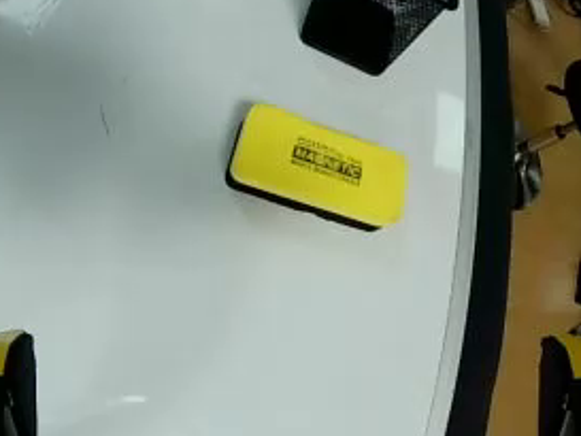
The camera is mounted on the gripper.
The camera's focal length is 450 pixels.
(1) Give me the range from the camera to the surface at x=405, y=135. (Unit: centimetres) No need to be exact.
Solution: 33
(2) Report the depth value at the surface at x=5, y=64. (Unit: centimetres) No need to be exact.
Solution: 24
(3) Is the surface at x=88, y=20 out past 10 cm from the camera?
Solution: Yes.
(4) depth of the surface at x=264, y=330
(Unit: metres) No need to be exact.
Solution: 0.26
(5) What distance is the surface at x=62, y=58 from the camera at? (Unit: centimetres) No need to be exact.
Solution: 25
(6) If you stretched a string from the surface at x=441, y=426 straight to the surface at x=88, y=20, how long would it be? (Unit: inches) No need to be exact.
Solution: 15
